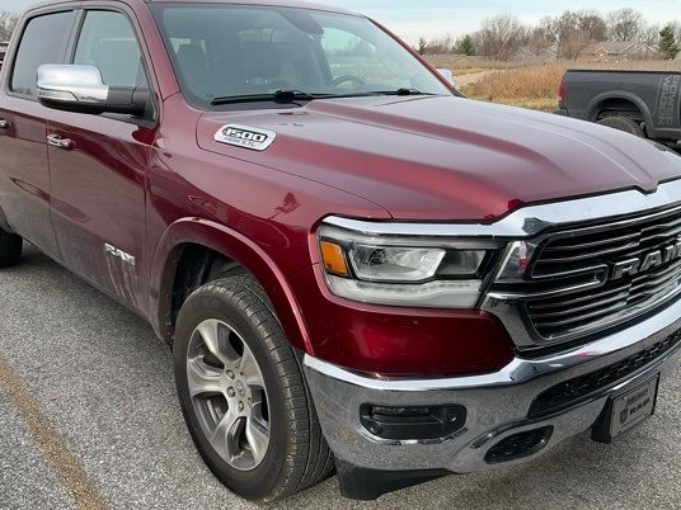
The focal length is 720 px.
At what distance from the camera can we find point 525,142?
8.05 feet

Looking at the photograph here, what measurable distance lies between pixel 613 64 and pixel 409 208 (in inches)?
1392

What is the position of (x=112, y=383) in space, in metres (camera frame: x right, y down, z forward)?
(-1.17, 0.66, 3.64)

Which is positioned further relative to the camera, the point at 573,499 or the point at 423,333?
the point at 573,499

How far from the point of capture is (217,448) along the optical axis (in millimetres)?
2740

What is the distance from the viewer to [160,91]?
300 centimetres

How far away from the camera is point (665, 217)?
96.2 inches

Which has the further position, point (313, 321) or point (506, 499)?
point (506, 499)

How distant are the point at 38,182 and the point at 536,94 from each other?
25115 mm

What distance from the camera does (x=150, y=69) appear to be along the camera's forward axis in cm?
308

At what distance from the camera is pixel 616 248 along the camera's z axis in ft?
7.44

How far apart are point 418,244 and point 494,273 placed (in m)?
0.23

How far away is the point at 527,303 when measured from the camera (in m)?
2.10

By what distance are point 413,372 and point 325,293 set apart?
34cm

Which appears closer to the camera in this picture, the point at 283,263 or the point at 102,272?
the point at 283,263

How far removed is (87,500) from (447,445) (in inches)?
56.0

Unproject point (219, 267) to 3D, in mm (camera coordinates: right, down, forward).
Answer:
(-487, 48, 2857)

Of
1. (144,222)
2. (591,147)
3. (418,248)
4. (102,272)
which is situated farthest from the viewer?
(102,272)

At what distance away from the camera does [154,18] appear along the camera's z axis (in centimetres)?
323

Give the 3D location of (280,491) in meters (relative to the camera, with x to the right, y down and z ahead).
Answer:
(-0.21, 0.82, 2.47)

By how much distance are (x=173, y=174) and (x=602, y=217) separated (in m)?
1.57

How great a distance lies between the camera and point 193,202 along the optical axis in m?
2.64

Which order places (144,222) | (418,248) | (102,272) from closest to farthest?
1. (418,248)
2. (144,222)
3. (102,272)
